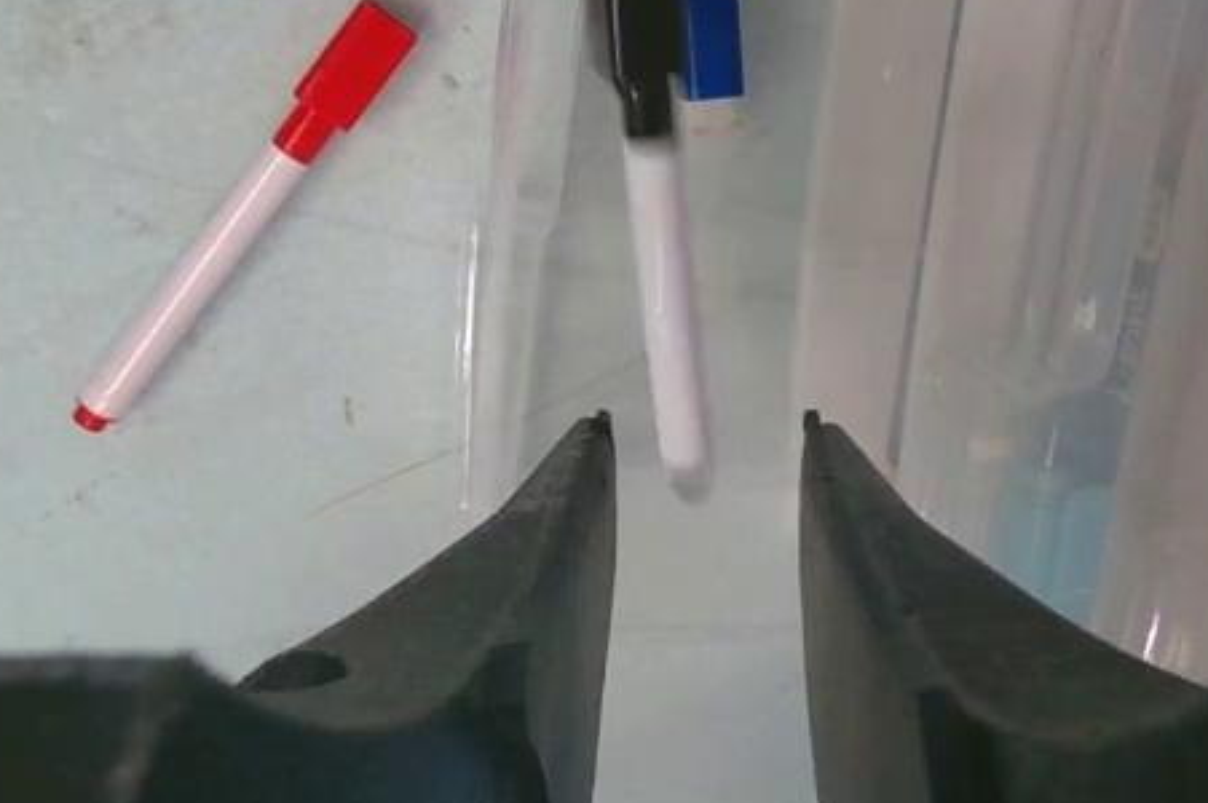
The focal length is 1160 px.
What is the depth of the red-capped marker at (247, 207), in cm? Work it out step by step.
Real span ≈ 10.5 cm
Endpoints: (81, 426), (392, 17)
Span in pixels = √((392 − 81)² + (426 − 17)²) = 514 px
Depth = focal length × real span / span in pixels = 1160 × 10.5 / 514 = 23.7 cm
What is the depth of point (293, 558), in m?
0.26
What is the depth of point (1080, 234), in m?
0.18
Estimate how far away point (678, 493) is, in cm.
26.4
